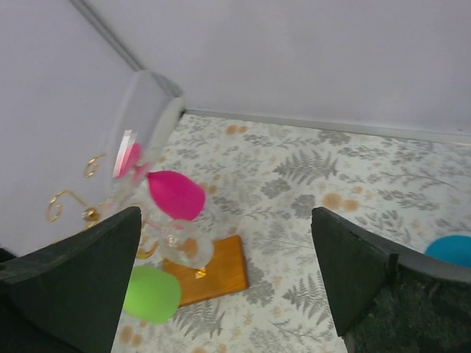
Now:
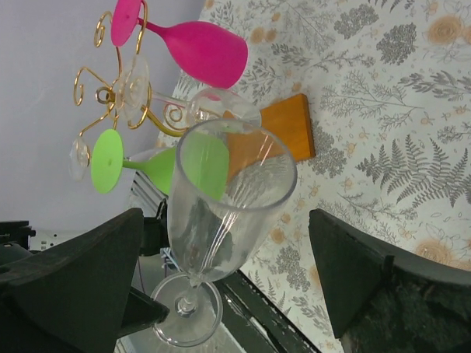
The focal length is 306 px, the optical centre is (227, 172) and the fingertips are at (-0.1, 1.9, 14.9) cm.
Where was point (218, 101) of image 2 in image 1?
[181, 230]
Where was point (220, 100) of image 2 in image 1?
[183, 229]
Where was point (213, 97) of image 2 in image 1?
[179, 227]
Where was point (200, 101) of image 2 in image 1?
[170, 229]
